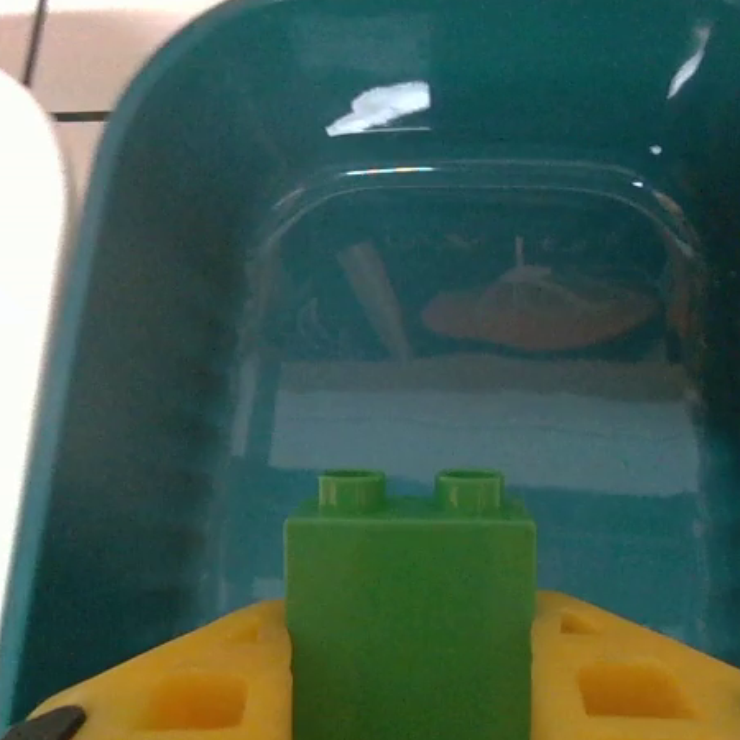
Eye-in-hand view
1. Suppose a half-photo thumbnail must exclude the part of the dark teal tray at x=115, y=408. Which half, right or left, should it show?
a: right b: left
a
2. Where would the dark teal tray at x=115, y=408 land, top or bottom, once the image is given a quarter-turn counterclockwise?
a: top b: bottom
b
